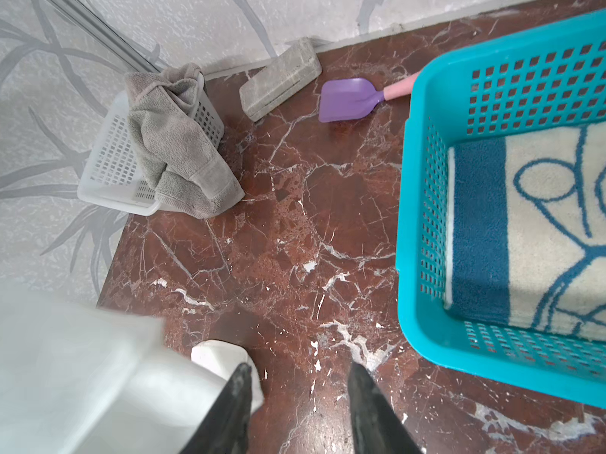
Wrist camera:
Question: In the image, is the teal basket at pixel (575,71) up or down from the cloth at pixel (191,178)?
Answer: up

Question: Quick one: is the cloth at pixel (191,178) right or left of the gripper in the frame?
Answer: left

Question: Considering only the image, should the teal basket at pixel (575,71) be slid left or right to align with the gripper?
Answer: left

